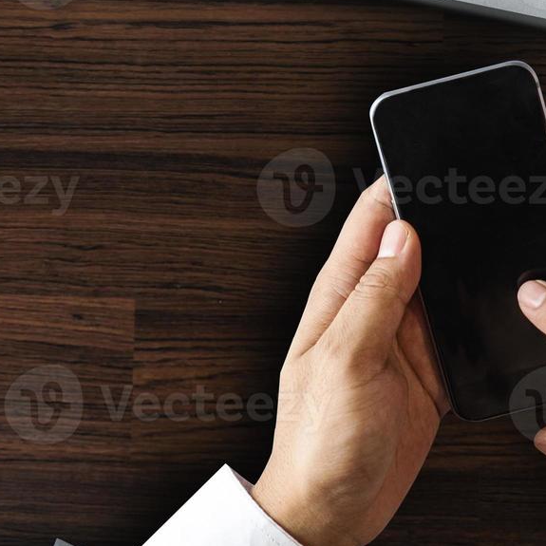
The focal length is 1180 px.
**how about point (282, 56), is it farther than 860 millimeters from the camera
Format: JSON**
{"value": false}

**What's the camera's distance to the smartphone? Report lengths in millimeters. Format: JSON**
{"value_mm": 485}

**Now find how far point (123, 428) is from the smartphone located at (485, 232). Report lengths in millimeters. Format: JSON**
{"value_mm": 172}

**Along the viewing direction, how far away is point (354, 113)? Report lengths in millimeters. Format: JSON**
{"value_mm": 502}

